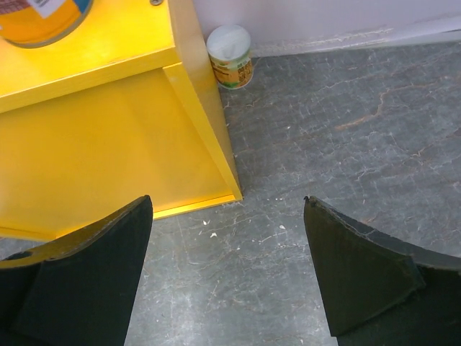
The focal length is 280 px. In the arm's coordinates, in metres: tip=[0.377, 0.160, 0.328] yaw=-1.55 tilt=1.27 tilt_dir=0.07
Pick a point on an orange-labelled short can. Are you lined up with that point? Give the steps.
Orange-labelled short can: at (31, 23)
Going straight down, the gripper lands at: (261, 258)
Error right in the image ≈ -0.099 m
Error up in the image ≈ 0.092 m
Image right, in the arm's axes = (cos(yaw), sin(yaw)) = (cos(-1.55), sin(-1.55)) = (0.021, -1.000)
Image up, in the arm's axes = (-sin(yaw), cos(yaw)) = (1.000, 0.021)
Move = error right * image right + error up * image up = -0.099 * (0.021, -1.000) + 0.092 * (1.000, 0.021) = (0.090, 0.101) m
New position = tip + move = (0.377, 0.160) + (0.090, 0.101) = (0.467, 0.261) m
Length of the move = sqrt(0.090^2 + 0.101^2) = 0.135 m
Lined up (within 0.02 m)? 0.135 >= 0.02, so no
